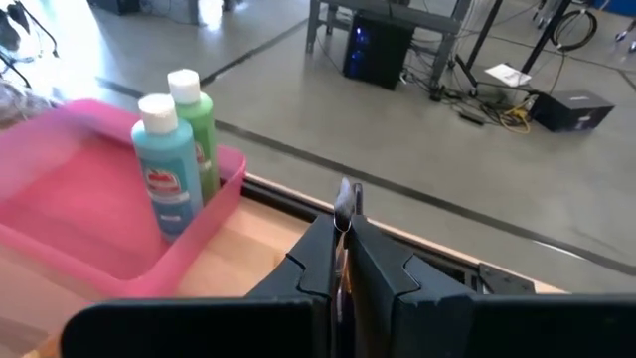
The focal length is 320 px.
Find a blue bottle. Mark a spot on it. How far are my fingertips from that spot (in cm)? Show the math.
Where the fingertips would meet: pixel (347, 231), depth ≈ 10.9 cm
Blue bottle: pixel (164, 166), depth ≈ 27.9 cm
Forward = object depth - fingertip depth = 27.9 - 10.9 = 17.0 cm
Right of the fingertips ≈ -14.2 cm
Down from the fingertips ≈ -2.6 cm
Distance = √(forward² + right² + down²) = √(17.0² + (-14.2)² + (-2.6)²) = 22.3 cm
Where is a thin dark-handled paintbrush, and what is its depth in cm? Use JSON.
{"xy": [344, 199], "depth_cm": 10.1}
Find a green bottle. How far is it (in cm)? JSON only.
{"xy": [194, 126], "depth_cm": 31.1}
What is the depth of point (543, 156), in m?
2.213
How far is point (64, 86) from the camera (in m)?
2.043
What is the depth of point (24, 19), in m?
2.053
